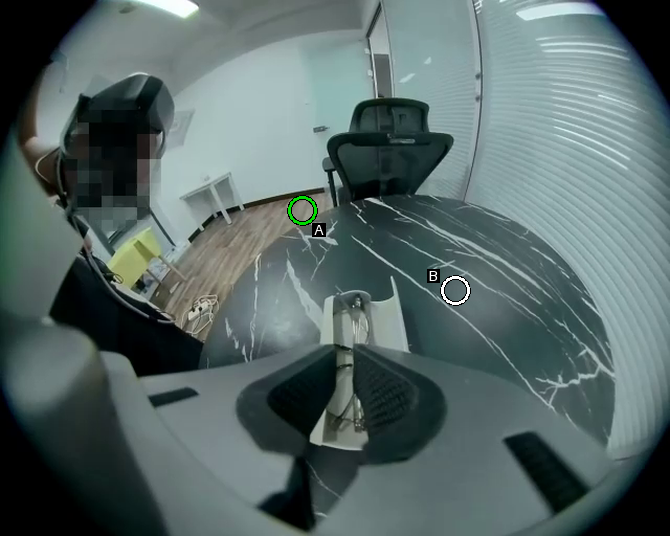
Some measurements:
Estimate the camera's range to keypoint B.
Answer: 20.3 centimetres
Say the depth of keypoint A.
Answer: 201.0 centimetres
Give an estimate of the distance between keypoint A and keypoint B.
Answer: 207.5 centimetres
